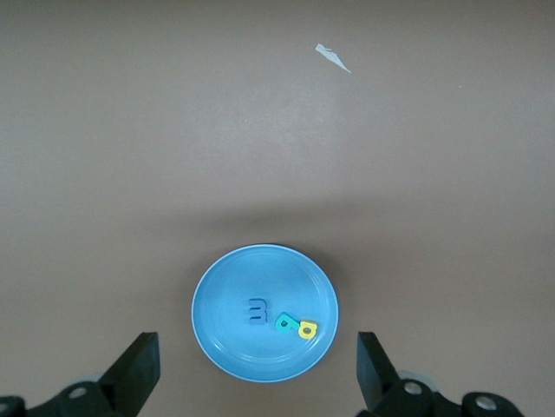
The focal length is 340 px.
Q1. Quick check: fingertips to the blue plate near <264, 312>, along the approach axis, how far?
A. 16cm
B. 5cm
C. 29cm
D. 9cm
A1. C.

